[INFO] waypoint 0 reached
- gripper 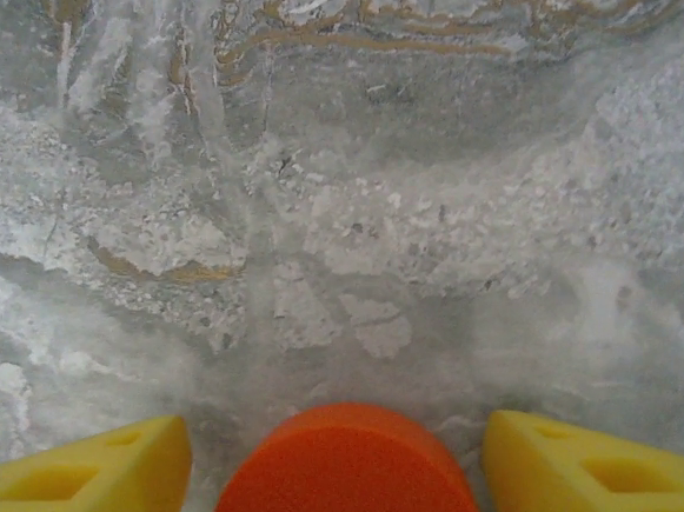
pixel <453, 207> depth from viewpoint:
10 cm.
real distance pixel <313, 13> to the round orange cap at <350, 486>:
10 cm.
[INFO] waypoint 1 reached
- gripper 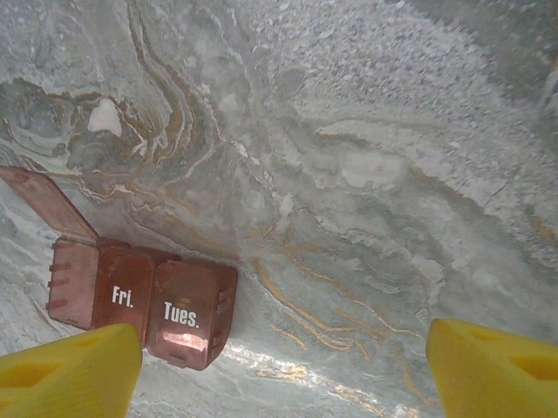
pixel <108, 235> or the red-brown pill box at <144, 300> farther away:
Pixel <108, 235>.
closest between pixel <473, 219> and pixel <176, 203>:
Pixel <473, 219>.
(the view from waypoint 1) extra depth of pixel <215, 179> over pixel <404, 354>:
2 cm.
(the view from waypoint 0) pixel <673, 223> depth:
9 cm.
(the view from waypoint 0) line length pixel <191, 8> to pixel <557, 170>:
9 cm.
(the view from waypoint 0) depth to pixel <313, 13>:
11 cm.
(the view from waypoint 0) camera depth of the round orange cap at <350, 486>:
8 cm.
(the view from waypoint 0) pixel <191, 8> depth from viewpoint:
11 cm.
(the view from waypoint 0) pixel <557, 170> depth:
10 cm.
